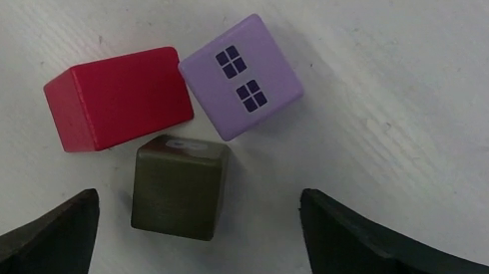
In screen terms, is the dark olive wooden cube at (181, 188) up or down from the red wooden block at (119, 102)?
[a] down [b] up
[a]
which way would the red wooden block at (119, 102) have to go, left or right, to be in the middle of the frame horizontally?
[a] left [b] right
[b]
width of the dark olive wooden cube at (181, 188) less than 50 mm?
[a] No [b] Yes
[b]
